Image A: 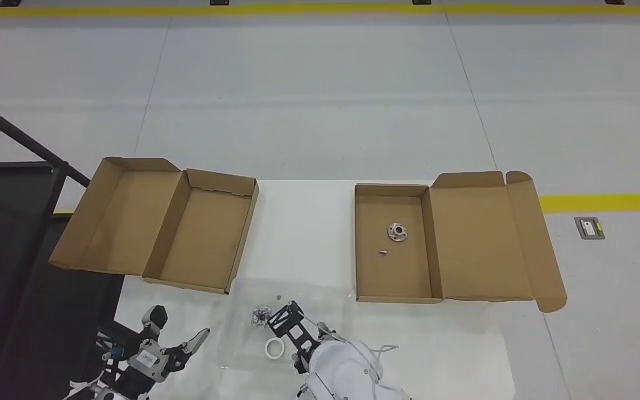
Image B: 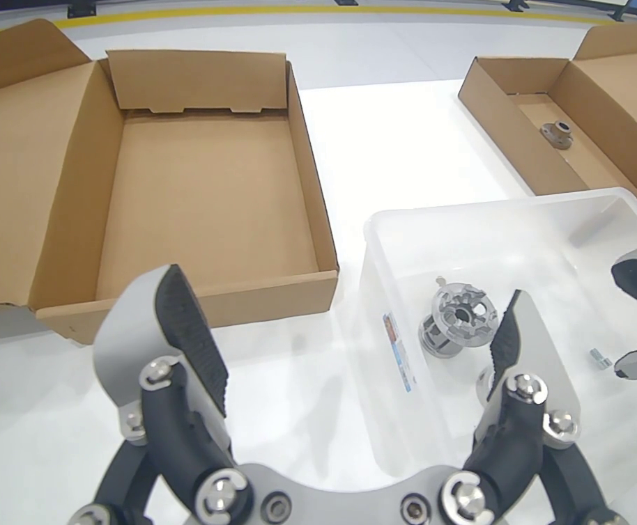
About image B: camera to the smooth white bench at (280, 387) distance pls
around 27.9 centimeters

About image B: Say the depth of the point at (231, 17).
around 144.4 centimeters

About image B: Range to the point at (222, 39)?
around 135.0 centimeters

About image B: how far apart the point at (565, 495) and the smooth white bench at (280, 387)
around 23.4 centimeters

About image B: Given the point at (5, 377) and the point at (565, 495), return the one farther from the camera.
the point at (5, 377)

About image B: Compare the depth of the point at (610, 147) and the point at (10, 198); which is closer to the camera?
the point at (10, 198)

